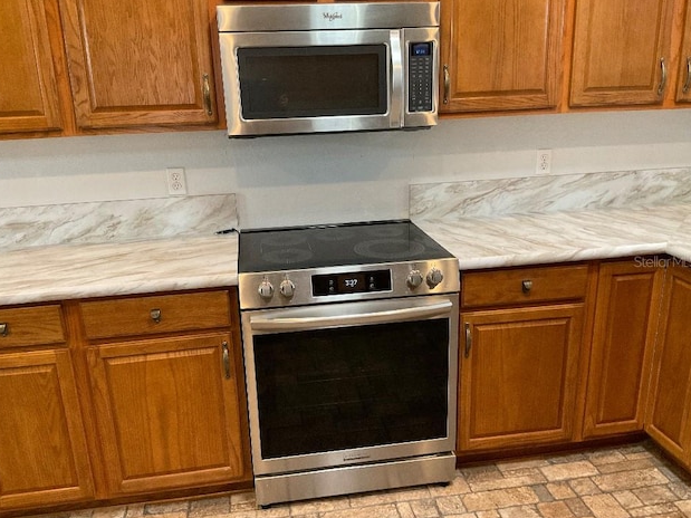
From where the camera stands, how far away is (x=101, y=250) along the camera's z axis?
217 centimetres

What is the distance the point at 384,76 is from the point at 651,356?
1.40 m

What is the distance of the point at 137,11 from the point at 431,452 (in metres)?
1.79

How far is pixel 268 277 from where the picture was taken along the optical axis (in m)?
1.83

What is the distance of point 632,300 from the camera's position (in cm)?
209

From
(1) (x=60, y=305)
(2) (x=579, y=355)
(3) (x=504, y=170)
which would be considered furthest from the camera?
(3) (x=504, y=170)

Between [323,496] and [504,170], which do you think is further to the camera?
[504,170]

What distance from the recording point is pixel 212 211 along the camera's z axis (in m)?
2.34

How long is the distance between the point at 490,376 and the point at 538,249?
1.59ft

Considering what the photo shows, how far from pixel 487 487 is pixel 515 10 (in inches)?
67.1

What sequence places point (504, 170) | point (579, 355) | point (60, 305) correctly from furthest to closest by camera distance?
point (504, 170) → point (579, 355) → point (60, 305)

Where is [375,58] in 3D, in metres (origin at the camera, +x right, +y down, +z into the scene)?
(0.10, -0.65, 1.91)

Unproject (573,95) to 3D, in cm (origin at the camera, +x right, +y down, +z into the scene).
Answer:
(84, -60, 216)

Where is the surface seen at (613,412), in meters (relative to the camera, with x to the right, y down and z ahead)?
(1.02, 0.58, 2.23)

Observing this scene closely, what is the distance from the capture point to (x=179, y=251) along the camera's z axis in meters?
2.11

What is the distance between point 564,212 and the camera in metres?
2.55

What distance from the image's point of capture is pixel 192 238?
2302 millimetres

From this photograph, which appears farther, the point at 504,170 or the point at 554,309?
the point at 504,170

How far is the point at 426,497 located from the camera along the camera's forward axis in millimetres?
2111

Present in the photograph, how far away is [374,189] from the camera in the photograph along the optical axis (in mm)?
2439

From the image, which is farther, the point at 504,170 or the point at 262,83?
the point at 504,170

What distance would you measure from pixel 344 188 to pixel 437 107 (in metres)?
0.57

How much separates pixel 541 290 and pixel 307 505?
113 cm
